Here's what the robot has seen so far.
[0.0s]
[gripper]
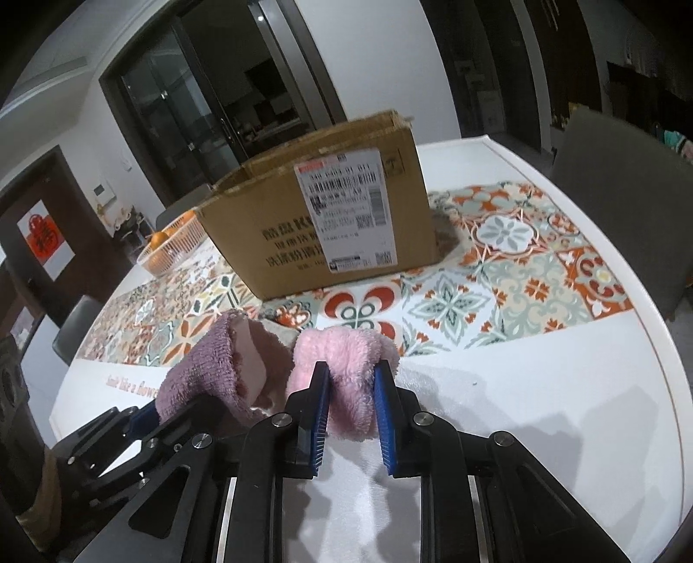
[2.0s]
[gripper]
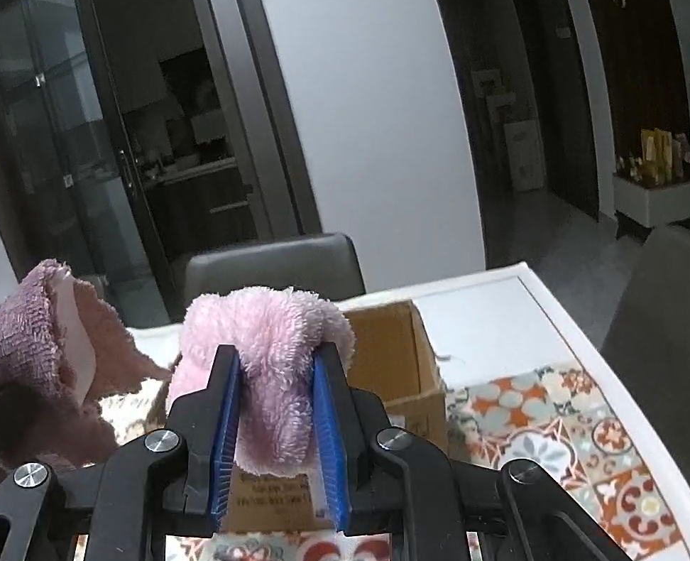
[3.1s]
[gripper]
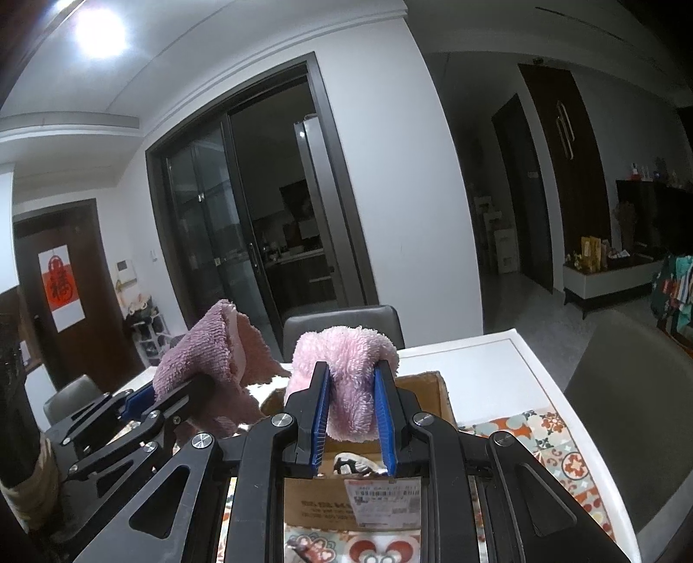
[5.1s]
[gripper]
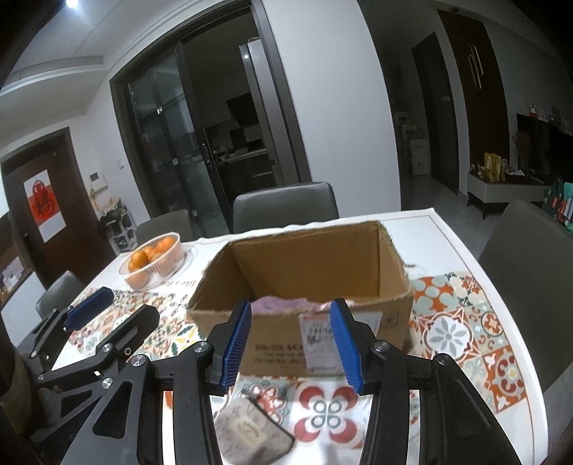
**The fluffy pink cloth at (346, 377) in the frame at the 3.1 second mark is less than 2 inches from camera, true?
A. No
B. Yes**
A

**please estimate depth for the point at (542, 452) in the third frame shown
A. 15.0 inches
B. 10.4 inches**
B

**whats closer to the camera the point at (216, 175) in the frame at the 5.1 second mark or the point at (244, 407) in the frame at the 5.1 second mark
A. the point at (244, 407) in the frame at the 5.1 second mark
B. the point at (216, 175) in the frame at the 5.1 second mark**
A

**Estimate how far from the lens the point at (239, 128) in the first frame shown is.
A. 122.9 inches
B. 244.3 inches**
A

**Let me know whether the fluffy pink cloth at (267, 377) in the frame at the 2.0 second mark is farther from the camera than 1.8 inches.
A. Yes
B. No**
A

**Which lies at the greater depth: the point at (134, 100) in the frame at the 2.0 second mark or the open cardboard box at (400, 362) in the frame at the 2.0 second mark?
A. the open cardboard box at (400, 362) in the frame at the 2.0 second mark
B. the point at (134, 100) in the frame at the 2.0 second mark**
B

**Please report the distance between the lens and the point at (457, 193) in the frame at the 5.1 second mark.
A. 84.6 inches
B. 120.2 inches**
A

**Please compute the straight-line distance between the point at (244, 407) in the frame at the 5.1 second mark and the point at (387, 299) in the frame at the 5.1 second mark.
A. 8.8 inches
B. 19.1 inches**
A

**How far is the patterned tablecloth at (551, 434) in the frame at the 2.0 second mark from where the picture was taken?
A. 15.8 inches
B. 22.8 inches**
A

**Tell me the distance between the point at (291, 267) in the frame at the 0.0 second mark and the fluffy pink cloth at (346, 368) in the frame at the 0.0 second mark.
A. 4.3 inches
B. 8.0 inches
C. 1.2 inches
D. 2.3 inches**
B

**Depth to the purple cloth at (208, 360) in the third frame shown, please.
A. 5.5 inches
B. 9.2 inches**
A

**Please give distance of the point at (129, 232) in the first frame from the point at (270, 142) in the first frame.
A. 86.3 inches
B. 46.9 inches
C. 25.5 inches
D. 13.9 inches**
A

